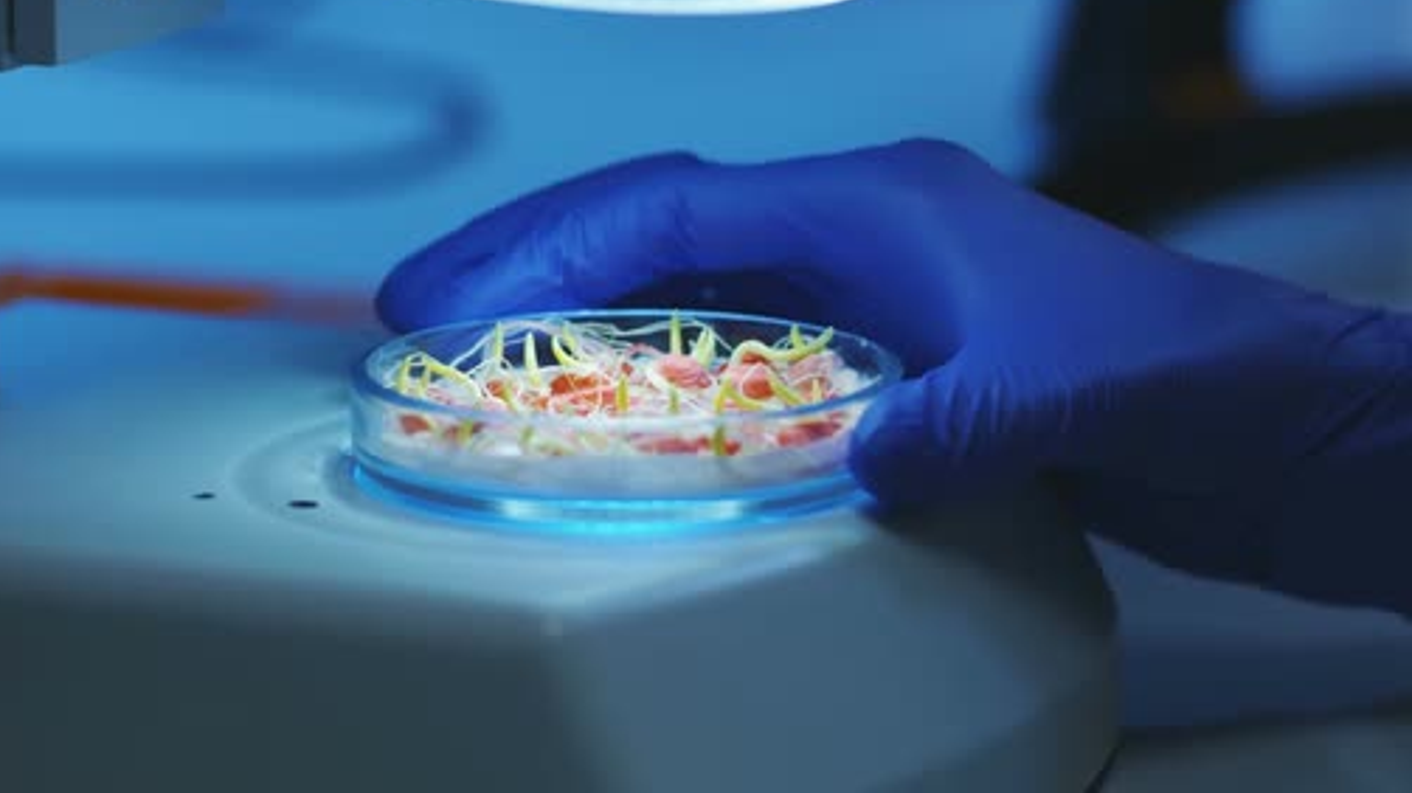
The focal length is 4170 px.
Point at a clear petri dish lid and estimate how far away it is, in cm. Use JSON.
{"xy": [617, 417], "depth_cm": 68.8}
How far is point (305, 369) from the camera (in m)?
0.764
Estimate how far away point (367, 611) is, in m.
0.638
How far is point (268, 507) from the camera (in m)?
0.680
